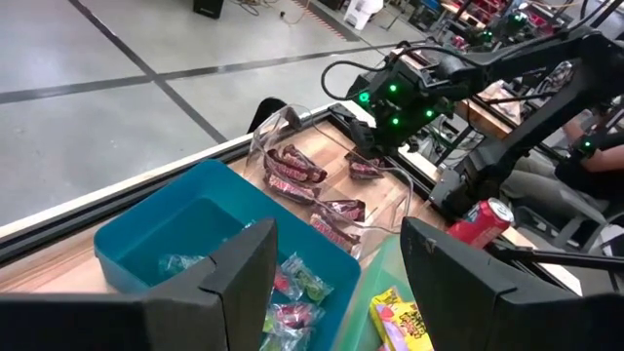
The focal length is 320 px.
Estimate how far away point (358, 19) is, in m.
4.940
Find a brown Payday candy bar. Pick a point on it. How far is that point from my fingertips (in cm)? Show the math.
Where the fingertips would meet: at (343, 233), depth ≈ 11.0 cm
Brown Payday candy bar: at (302, 194), depth ≈ 53.4 cm
Forward = object depth − fingertip depth = 53.4 − 11.0 = 42.4 cm
Right of the fingertips ≈ -2.9 cm
Down from the fingertips ≈ 0.9 cm
Distance = √(forward² + right² + down²) = √(42.4² + (-2.9)² + 0.9²) = 42.5 cm
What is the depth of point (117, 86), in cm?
183.4
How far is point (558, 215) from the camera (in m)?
1.796
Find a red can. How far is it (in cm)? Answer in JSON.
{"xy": [486, 220], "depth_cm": 57.1}
